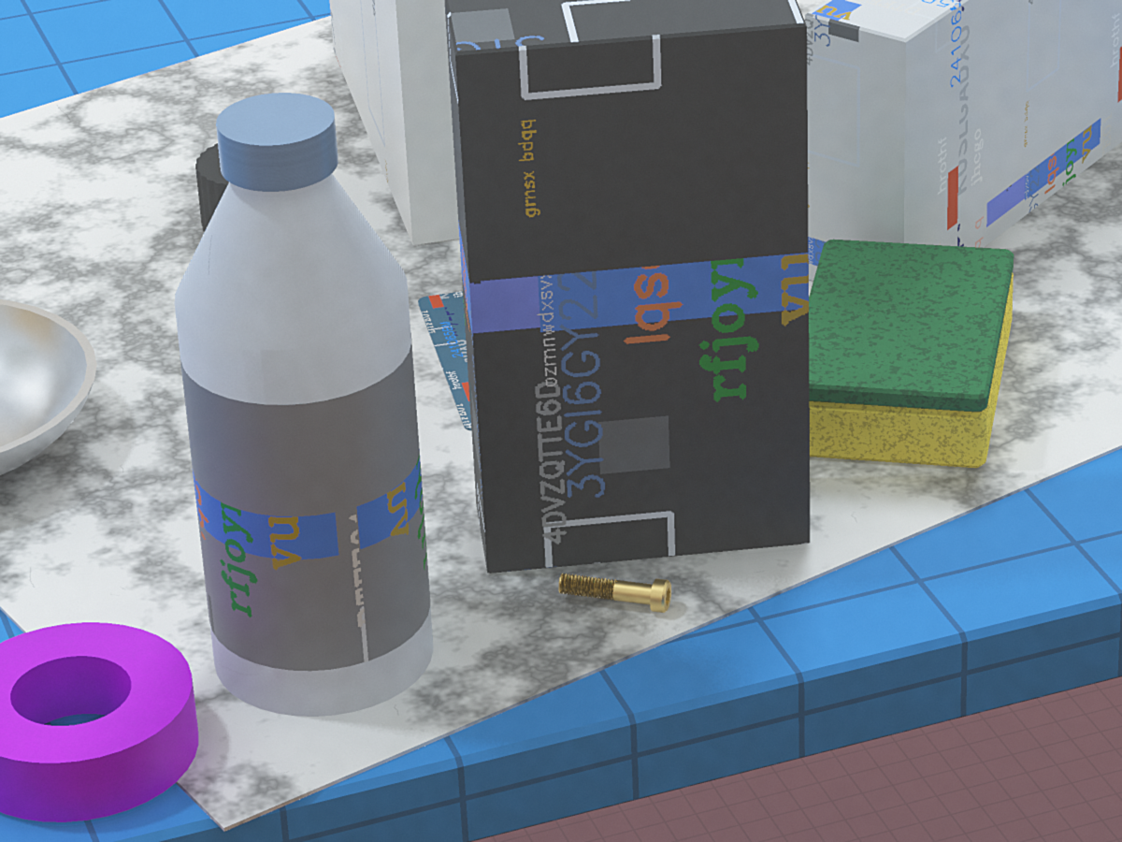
How far is the box @ x=633, y=275 from me, looking through this camera?
A) 25.3 cm
B) 97.5 cm
C) 191.4 cm
D) 49.7 cm
B
How far off is the box @ x=633, y=275 from the bolt @ x=619, y=590?
A) 17.9 cm
B) 9.0 cm
B
200 cm — is the spot at x=450, y=623 closer than that to the camera?
A) No
B) Yes
B
how far between the spot at x=535, y=328 and the bottle @ x=303, y=427
A) 4.3 cm
B) 9.0 cm
B
how far away is the bolt @ x=619, y=590 from the camera in this shot
A) 99.9 cm
B) 67.8 cm
A
Looking at this photo, what's the depth of the bottle @ x=303, y=427?
A) 47.0 cm
B) 24.1 cm
C) 91.7 cm
C
